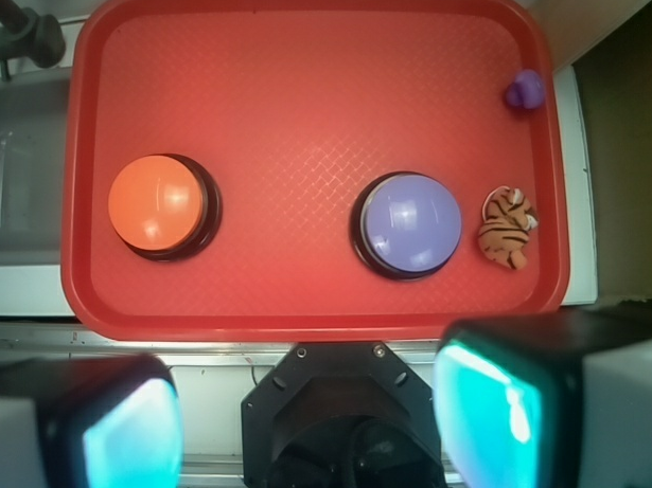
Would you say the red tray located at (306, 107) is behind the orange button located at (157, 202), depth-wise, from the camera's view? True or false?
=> true
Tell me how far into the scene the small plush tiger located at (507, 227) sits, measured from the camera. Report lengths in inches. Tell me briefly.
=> About 11 inches.
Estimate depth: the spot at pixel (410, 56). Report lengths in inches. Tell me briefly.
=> The camera is 12 inches from the spot at pixel (410, 56).
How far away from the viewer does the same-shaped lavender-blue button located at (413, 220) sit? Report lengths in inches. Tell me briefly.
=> It's 10 inches away.
